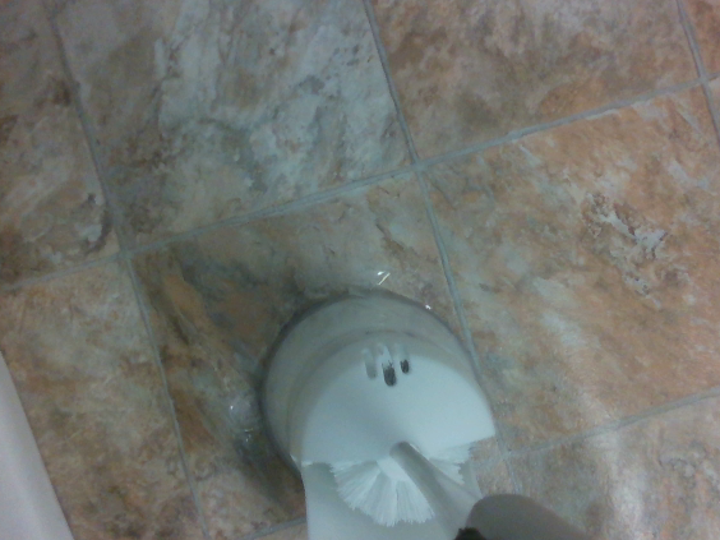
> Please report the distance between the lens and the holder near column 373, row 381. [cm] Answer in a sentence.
The holder near column 373, row 381 sits about 33.3 centimeters away.
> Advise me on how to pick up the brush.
Grasp it by the handle and keep clear of the bristles, which may be dirty.
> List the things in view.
White brush, its holder, tiled floor
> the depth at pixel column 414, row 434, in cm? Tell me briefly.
Depth: 31.9 centimeters.
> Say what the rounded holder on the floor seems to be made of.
It seems to be made of smooth white plastic.
